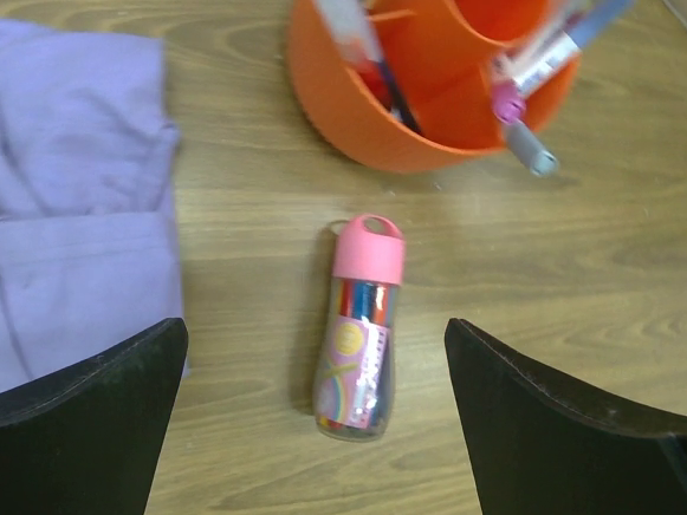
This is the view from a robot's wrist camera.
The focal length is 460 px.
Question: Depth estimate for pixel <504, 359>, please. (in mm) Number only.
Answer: 104

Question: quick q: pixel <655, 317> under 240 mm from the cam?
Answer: No.

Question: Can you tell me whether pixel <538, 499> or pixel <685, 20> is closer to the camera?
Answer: pixel <538, 499>

